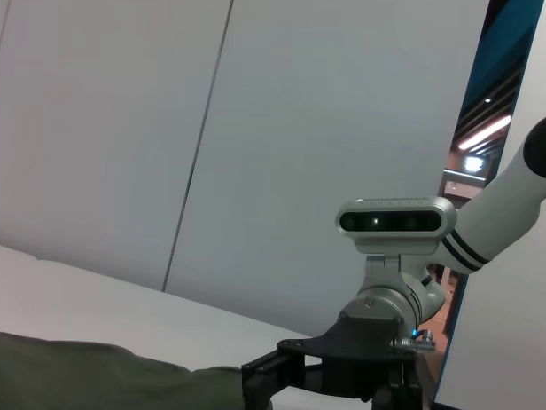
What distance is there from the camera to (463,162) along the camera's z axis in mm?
3521

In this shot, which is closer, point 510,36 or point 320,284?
point 320,284

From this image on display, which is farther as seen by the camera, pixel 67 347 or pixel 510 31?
pixel 510 31

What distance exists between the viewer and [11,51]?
0.907 metres

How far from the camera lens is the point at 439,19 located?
820mm

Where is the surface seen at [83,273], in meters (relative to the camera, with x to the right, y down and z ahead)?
(-0.297, 0.108, 0.848)

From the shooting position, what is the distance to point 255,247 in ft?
2.811

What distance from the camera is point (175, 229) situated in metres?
0.874

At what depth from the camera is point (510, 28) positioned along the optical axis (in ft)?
9.115

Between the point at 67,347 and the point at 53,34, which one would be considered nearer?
the point at 67,347

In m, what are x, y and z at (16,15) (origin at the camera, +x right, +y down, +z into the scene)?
(-0.428, -0.317, 0.905)

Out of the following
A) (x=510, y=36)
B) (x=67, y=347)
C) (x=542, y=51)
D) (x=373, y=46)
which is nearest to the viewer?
(x=67, y=347)

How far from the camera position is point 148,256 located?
881 mm

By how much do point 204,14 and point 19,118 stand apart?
0.356 meters

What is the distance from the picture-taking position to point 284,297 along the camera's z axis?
0.851 metres

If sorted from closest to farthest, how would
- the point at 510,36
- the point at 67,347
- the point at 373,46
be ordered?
the point at 67,347 → the point at 373,46 → the point at 510,36

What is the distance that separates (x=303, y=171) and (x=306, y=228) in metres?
0.089

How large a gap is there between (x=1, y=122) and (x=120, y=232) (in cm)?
27.9

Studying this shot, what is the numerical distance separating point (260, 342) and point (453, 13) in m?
0.556

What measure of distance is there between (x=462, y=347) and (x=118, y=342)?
1438 mm

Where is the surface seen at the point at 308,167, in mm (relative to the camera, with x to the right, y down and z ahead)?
(56, -59, 844)

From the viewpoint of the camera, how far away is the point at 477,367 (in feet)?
5.727

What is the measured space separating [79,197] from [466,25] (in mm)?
664
